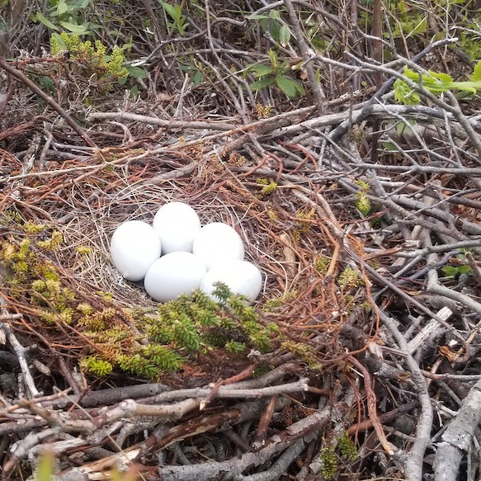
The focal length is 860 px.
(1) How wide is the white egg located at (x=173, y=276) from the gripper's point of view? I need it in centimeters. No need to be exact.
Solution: 3 cm
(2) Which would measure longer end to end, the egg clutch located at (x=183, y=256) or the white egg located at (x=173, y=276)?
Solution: The egg clutch
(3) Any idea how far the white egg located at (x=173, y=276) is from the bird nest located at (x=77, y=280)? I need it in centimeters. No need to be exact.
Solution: 7 cm
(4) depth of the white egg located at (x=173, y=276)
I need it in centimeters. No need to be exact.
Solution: 67 cm
